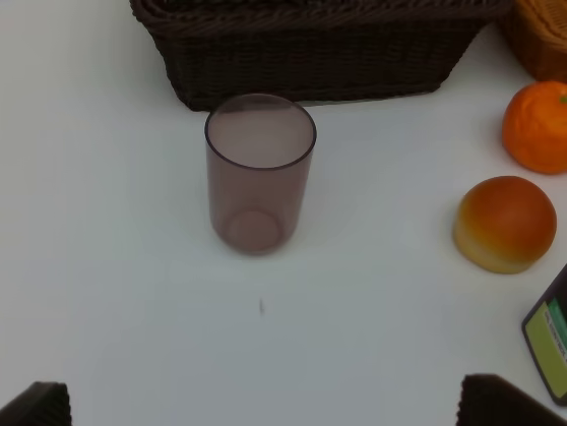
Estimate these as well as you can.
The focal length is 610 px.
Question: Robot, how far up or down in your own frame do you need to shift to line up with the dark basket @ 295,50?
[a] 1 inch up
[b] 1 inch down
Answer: [a] 1 inch up

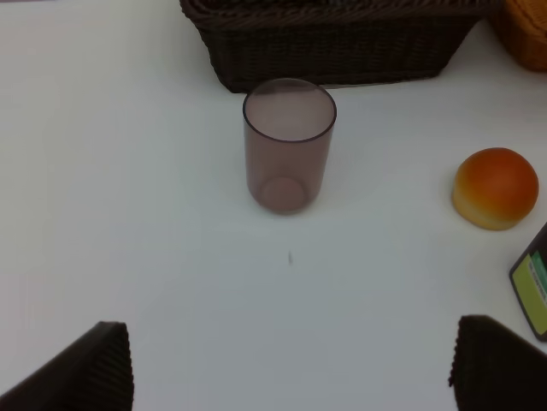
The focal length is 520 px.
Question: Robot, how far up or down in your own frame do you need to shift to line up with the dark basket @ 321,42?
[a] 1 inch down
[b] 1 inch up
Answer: [b] 1 inch up

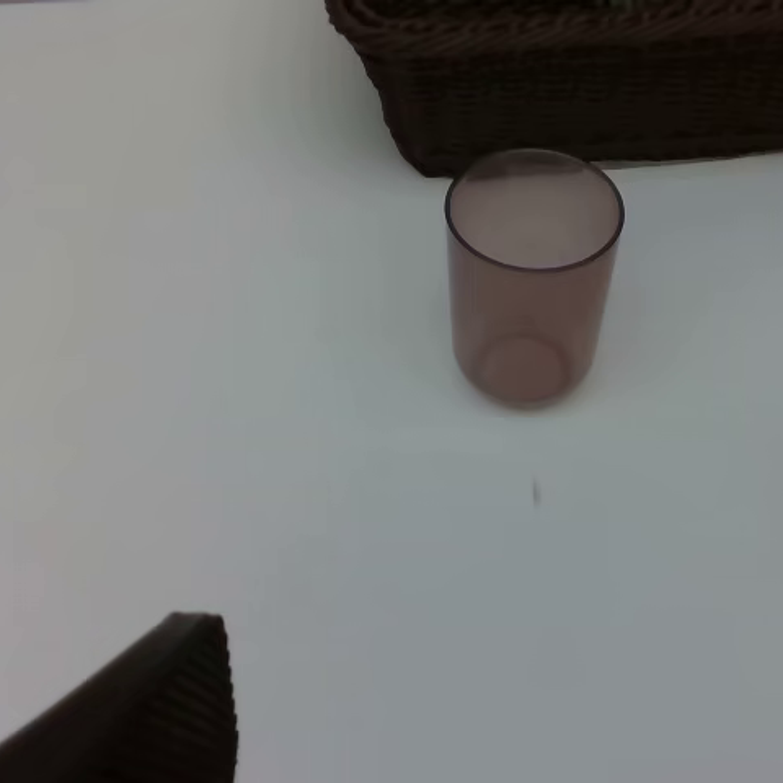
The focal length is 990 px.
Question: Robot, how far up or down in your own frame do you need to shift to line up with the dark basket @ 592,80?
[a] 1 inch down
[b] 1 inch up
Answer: [b] 1 inch up

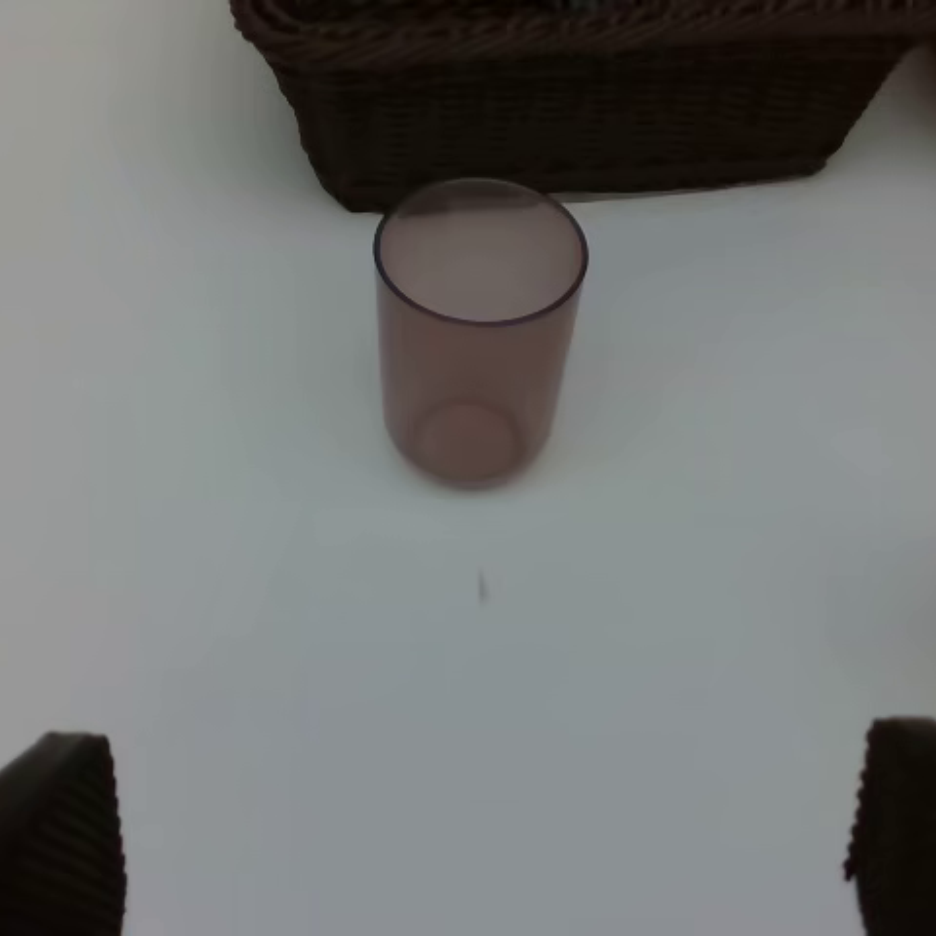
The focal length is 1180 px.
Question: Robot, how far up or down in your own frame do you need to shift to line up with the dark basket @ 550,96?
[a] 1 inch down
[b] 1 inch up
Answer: [b] 1 inch up

